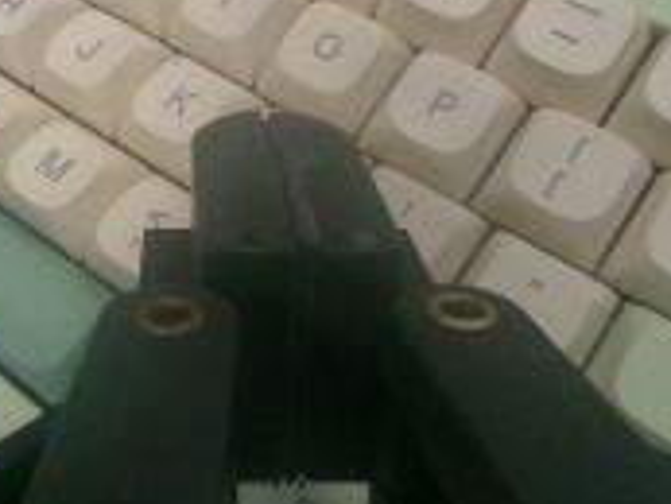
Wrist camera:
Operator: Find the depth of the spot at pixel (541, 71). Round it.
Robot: I'd say 12 cm.
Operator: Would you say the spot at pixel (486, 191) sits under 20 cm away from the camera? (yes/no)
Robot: yes
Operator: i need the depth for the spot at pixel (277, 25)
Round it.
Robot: 13 cm.
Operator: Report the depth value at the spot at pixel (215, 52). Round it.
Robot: Estimated at 13 cm.
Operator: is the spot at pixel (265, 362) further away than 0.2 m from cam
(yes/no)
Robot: no
